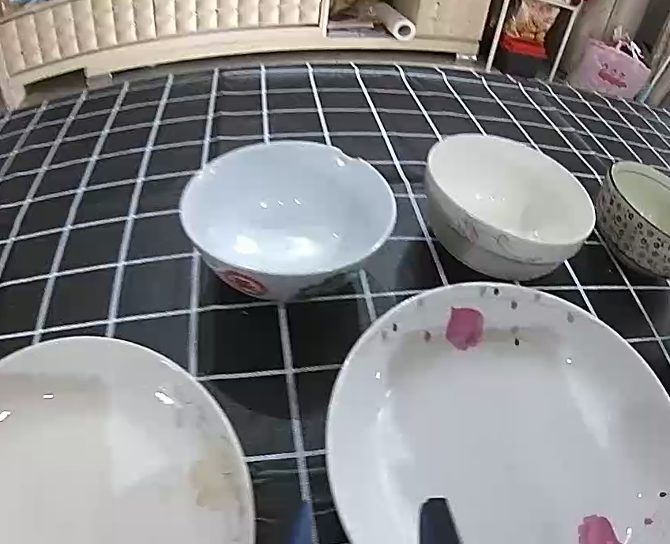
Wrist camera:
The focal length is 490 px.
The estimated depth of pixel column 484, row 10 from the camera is 159.0 cm.
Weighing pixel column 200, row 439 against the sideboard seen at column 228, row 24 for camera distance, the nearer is pixel column 200, row 439.
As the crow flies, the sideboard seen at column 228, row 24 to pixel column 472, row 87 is 124.3 cm.
